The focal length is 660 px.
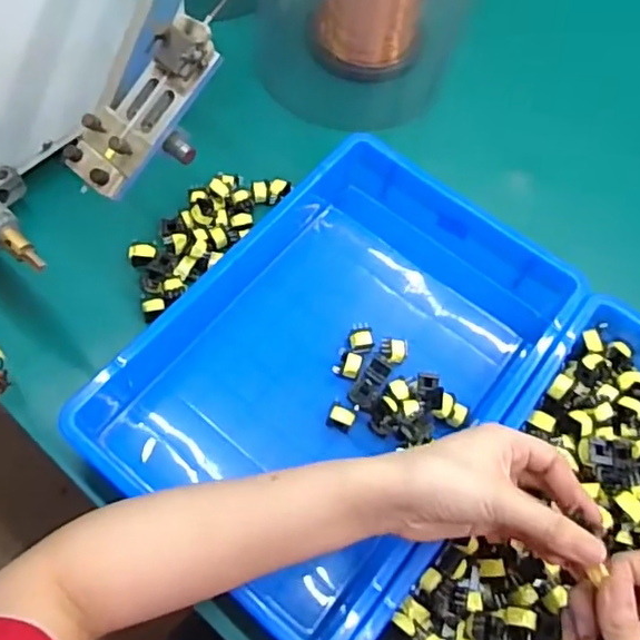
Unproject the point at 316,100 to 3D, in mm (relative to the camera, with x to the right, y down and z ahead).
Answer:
(-7, -236, 697)

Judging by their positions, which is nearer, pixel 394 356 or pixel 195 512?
pixel 195 512

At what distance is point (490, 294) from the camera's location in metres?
0.618

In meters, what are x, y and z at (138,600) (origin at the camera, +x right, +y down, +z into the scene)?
(-0.104, 0.156, 0.367)

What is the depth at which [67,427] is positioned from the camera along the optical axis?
45.2 cm

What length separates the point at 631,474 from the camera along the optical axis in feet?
1.632

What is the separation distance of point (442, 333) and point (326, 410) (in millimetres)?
128

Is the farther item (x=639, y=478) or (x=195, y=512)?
(x=639, y=478)

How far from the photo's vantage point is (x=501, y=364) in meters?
0.566

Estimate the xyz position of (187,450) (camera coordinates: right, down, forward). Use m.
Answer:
(-0.110, 0.104, 0.528)

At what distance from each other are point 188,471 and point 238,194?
25.7cm

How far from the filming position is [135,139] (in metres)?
0.435

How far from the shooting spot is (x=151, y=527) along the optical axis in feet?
1.216

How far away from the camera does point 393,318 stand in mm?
600

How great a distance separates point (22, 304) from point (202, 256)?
6.49 inches

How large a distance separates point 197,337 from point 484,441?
25.3cm

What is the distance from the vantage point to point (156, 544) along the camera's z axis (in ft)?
1.210

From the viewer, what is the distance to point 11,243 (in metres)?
0.448

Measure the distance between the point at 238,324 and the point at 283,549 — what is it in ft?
0.726

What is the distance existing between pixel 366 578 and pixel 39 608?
0.205m
